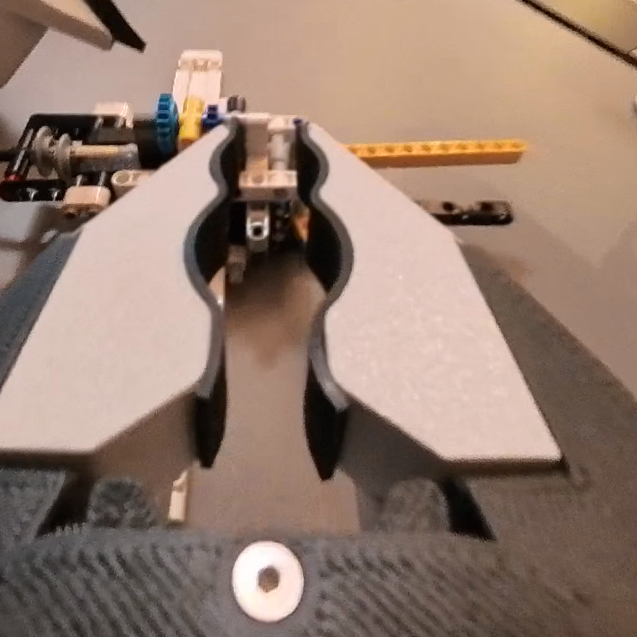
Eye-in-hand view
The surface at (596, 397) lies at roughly 7.7 cm from the camera.
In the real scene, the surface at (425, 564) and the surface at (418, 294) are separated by 3.8 cm, point to point.
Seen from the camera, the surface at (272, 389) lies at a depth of 21.3 cm.
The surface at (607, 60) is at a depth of 40.9 cm.
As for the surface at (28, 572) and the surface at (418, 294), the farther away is the surface at (418, 294).
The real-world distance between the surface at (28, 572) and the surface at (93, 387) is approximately 2.2 cm.
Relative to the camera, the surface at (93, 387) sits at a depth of 7.3 cm.
